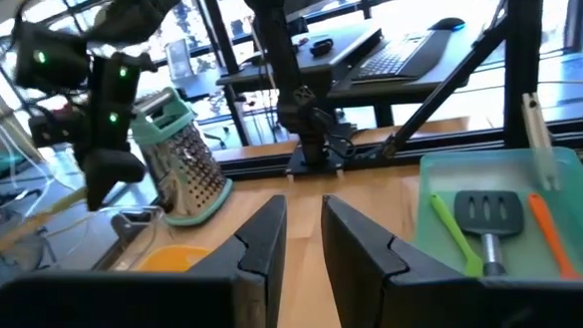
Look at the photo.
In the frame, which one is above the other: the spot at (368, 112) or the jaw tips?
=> the spot at (368, 112)
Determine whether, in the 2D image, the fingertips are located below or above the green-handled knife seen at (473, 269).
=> above
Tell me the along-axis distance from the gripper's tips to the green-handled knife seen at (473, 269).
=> 22 cm
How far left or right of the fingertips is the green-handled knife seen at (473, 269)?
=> right 23 cm
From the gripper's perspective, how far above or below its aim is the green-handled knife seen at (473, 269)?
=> down 21 cm
